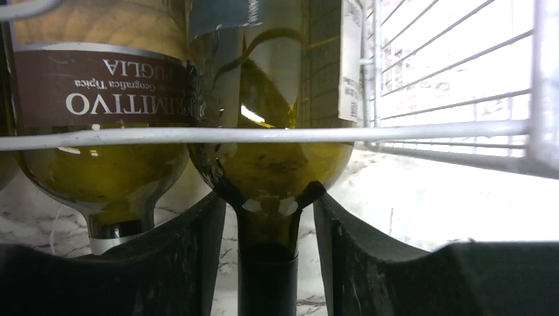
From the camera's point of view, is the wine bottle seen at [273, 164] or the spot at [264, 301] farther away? the spot at [264, 301]
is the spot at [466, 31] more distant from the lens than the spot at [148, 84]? yes
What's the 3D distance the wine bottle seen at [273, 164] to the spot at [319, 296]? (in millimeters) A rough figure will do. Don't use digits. one hundred thirty-eight millimetres
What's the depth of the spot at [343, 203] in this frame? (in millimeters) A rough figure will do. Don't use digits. one hundred eighty-seven millimetres
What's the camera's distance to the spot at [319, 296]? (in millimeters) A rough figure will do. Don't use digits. one hundred ninety-one millimetres
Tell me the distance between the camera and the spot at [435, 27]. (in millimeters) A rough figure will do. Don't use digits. one hundred seventy-nine millimetres
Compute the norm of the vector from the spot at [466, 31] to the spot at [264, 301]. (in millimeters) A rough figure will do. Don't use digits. one hundred ninety-eight millimetres
